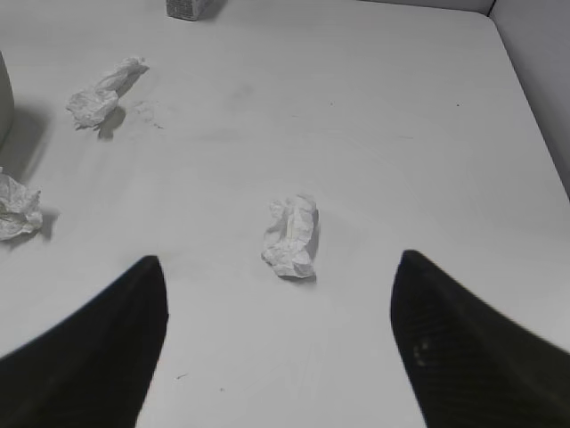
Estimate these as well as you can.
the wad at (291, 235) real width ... 44 mm
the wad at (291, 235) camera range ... 374 mm
